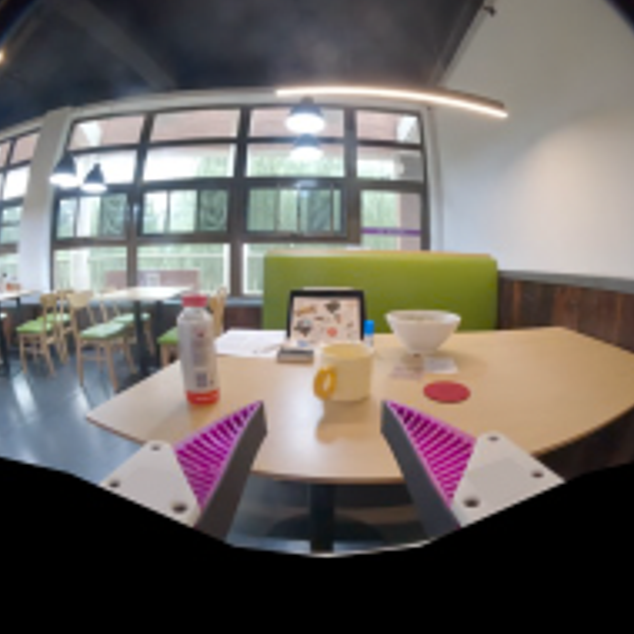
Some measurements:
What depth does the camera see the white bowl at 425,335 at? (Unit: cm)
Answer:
67.9 centimetres
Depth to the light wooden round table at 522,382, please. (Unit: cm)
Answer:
47.1 centimetres
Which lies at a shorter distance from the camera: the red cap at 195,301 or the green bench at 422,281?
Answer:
the red cap
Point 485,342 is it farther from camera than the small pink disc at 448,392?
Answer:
yes
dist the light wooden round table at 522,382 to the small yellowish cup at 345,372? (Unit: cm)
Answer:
37.0 centimetres
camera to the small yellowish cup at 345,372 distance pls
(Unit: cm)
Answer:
46.2 centimetres
